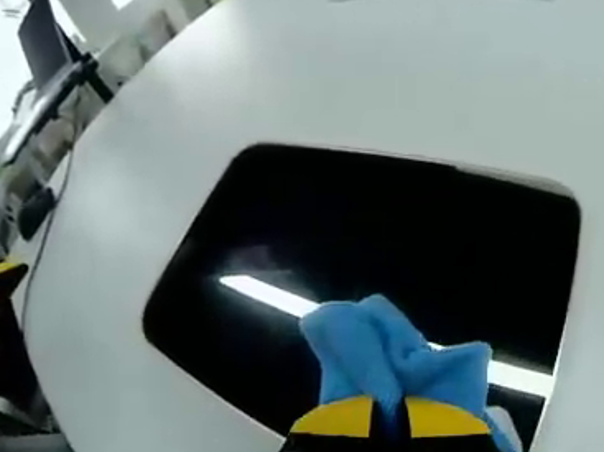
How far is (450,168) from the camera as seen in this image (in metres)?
0.172

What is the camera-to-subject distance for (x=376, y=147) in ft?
0.695

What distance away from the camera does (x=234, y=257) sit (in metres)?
0.204

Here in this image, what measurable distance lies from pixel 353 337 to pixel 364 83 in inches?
8.39

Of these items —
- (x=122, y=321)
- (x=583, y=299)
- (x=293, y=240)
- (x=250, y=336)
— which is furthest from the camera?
(x=122, y=321)

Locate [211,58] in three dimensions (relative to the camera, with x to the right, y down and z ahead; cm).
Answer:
(-14.3, -24.3, 45.7)

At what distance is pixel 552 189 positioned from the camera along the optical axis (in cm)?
13.9

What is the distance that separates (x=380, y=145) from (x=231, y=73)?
25.7cm

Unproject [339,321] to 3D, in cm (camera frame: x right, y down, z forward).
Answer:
(1.3, 3.4, 11.9)

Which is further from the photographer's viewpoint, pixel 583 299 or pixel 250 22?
pixel 250 22

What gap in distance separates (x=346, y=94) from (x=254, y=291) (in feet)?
0.552

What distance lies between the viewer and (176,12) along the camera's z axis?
3905 mm

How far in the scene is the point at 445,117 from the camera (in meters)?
0.202

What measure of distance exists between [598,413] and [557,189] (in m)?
0.111

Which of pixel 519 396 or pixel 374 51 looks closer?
pixel 519 396

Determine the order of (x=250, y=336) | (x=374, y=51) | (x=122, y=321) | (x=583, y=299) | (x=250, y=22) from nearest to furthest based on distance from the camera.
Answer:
1. (x=583, y=299)
2. (x=250, y=336)
3. (x=122, y=321)
4. (x=374, y=51)
5. (x=250, y=22)

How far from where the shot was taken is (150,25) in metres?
3.977

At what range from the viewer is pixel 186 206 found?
0.264 meters

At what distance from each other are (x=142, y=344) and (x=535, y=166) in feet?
0.876

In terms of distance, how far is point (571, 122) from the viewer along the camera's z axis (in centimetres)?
15.9

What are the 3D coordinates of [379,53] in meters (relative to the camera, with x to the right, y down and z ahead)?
(0.063, -0.156, 0.279)

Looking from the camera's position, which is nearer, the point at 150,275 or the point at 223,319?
the point at 223,319

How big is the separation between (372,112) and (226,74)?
237 millimetres
